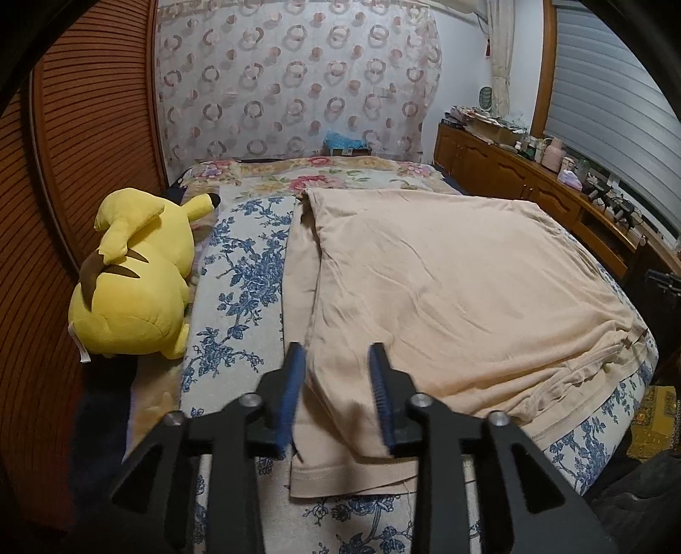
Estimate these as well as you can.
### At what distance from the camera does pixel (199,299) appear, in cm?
22.0 cm.

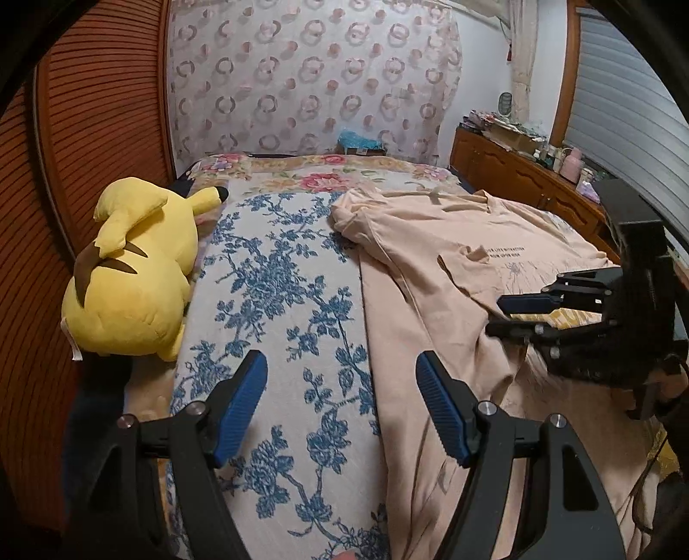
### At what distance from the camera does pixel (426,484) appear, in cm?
11.0 cm.

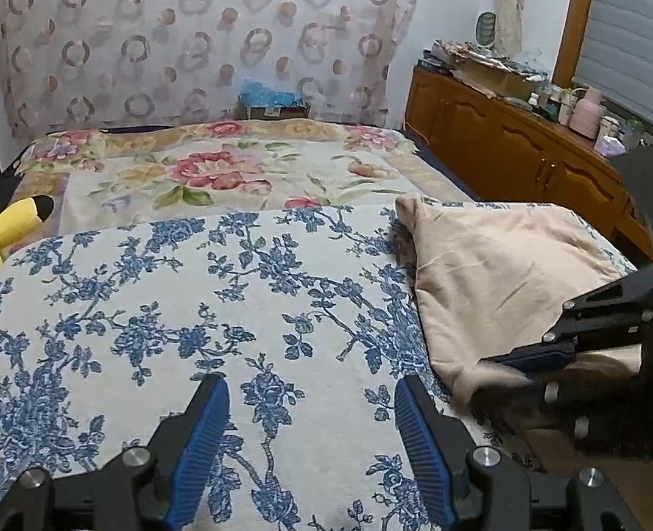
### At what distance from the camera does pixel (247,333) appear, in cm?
21.3 cm.

